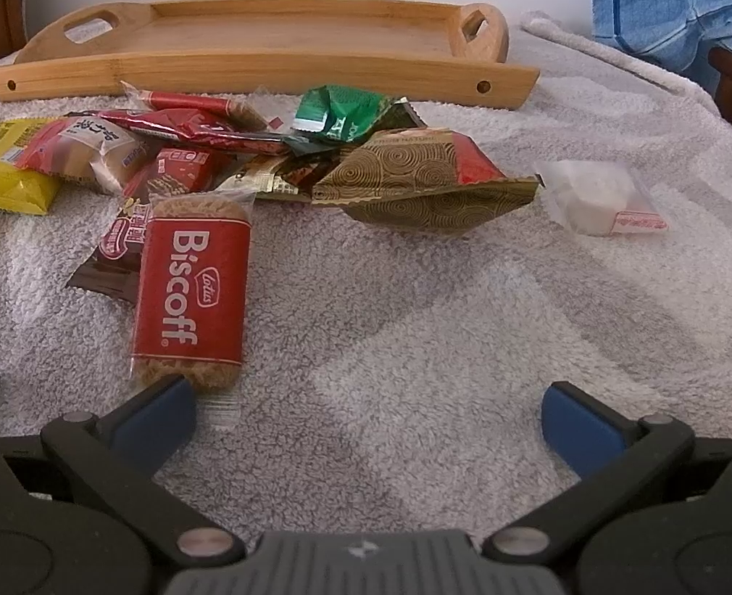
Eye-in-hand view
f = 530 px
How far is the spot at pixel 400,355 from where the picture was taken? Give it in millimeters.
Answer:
Depth: 167 millimeters.
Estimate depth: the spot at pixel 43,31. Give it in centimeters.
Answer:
Estimated at 33.8 centimeters.
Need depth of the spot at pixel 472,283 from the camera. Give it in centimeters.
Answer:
I'd estimate 18.7 centimeters.
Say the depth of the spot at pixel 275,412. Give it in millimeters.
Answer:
153 millimeters, roughly.
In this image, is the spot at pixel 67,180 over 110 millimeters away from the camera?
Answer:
yes
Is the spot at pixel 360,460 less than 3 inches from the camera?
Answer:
no
